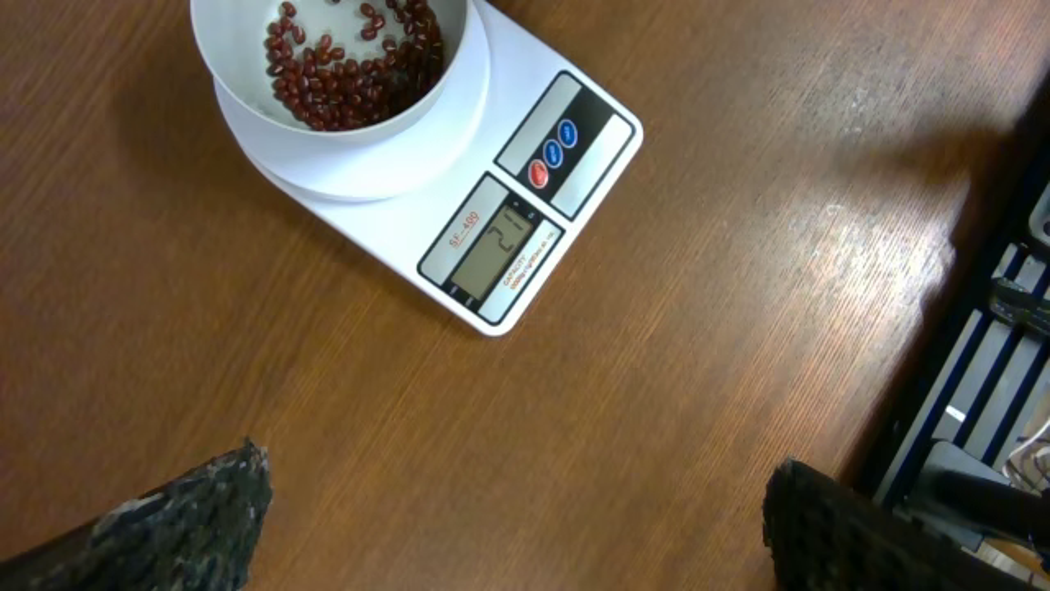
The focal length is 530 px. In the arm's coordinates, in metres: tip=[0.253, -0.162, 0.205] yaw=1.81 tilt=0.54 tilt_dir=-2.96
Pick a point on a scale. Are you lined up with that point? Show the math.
Scale: at (465, 199)
Going straight down, the gripper lands at: (509, 385)
Offset right in the image ≈ -0.026 m
Offset up in the image ≈ 0.103 m
Image right, in the arm's axes = (cos(yaw), sin(yaw)) = (cos(1.81), sin(1.81)) = (-0.237, 0.972)
Image up, in the arm's axes = (-sin(yaw), cos(yaw)) = (-0.972, -0.237)
Move = offset right × image right + offset up × image up = -0.026 × (-0.237, 0.972) + 0.103 × (-0.972, -0.237) = (-0.094, -0.050) m
Target = tip + move = (0.253, -0.162) + (-0.094, -0.050) = (0.159, -0.212) m
Distance to move = √((-0.094)² + (-0.050)²) = 0.106 m
Lined up (within 0.02 m)? 0.106 ≥ 0.02, so no
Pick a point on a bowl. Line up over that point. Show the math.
Bowl: at (235, 41)
Going straight down, the gripper lands at: (509, 385)
Offset right in the image ≈ -0.132 m
Offset up in the image ≈ 0.164 m
Image right, in the arm's axes = (cos(yaw), sin(yaw)) = (cos(1.81), sin(1.81)) = (-0.237, 0.972)
Image up, in the arm's axes = (-sin(yaw), cos(yaw)) = (-0.972, -0.237)
Move = offset right × image right + offset up × image up = -0.132 × (-0.237, 0.972) + 0.164 × (-0.972, -0.237) = (-0.128, -0.167) m
Target = tip + move = (0.253, -0.162) + (-0.128, -0.167) = (0.125, -0.329) m
Distance to move = √((-0.128)² + (-0.167)²) = 0.210 m
Already lined up (within 0.02 m)? 0.210 ≥ 0.02, so no
